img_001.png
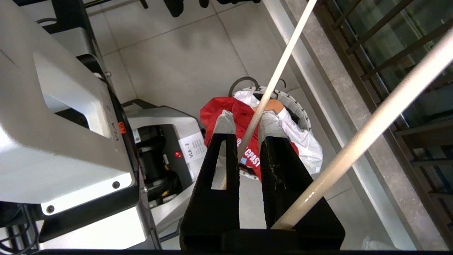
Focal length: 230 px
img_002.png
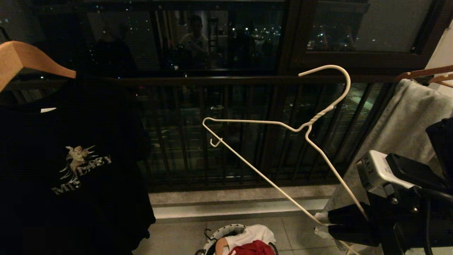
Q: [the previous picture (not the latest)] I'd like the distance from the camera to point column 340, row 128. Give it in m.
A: 1.11
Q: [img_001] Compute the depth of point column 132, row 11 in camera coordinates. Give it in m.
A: 1.31
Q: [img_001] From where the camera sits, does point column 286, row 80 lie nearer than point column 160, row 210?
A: No.
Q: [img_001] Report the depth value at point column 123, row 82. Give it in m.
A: 1.23
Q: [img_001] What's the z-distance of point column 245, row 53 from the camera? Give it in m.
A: 1.27
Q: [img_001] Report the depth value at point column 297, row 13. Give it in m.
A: 1.05
